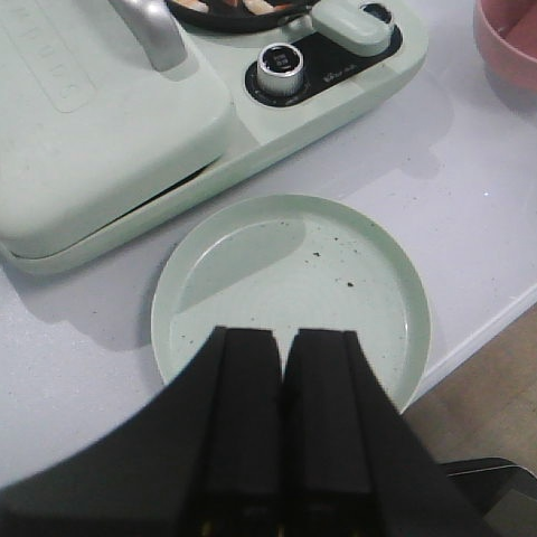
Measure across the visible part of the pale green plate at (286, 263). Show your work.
Real size ≈ 18.3 cm
Edges: (159, 281), (427, 310)
Apparent size = √((427 - 159)² + (310 - 281)²) = 270 px
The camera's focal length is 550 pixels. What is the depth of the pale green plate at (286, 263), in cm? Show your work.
Depth = focal length × real size / apparent size = 550 × 18.3 / 270 = 37.3 cm
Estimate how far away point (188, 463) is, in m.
0.070
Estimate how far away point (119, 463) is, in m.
0.069
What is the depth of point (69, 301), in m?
0.381
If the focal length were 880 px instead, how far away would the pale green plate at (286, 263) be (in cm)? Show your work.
Depth = focal length × real size / apparent size = 880 × 18.3 / 270 = 59.6 cm
